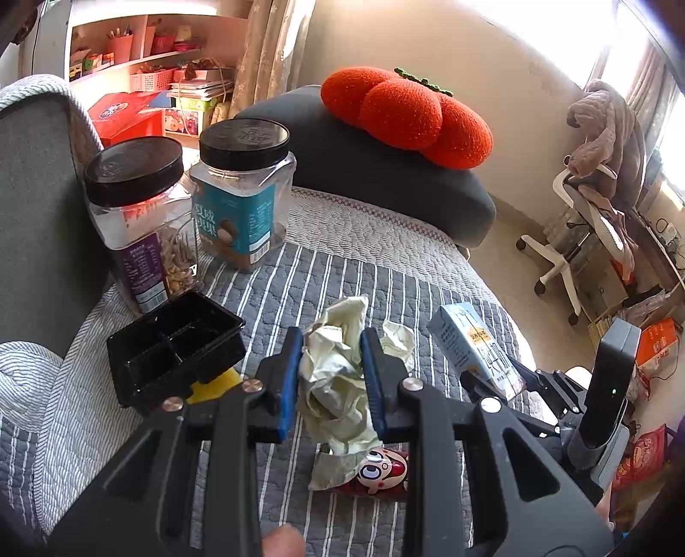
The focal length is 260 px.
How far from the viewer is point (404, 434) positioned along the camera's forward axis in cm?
6.3

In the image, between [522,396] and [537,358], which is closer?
[522,396]

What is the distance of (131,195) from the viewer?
14.0 cm

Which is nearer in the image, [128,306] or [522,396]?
[128,306]

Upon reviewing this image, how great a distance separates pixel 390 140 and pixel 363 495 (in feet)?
1.482

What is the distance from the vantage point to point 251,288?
29.4 cm

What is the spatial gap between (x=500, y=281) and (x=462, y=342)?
92.5 centimetres

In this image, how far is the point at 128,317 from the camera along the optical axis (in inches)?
8.80

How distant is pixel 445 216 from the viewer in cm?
46.4

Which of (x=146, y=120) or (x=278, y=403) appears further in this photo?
(x=146, y=120)

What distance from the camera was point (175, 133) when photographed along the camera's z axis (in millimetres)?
1031

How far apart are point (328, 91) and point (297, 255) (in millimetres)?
292

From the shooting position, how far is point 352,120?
39.7cm

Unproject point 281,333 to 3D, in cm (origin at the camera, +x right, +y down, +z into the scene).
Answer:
(-5.2, 6.7, 27.0)

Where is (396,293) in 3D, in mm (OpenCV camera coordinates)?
(87, 32, 341)

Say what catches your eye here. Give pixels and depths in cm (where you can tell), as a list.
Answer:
- black divided tray (171, 347)
- orange pumpkin pillow (407, 115): 32.6 cm
- crumpled pale paper wad (338, 377)
- dark cushion (377, 172): 43.1 cm
- office chair (591, 222)
- striped grey quilt (299, 265): 33.4 cm

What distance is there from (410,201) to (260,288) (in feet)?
1.024

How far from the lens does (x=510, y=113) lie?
3.279 feet
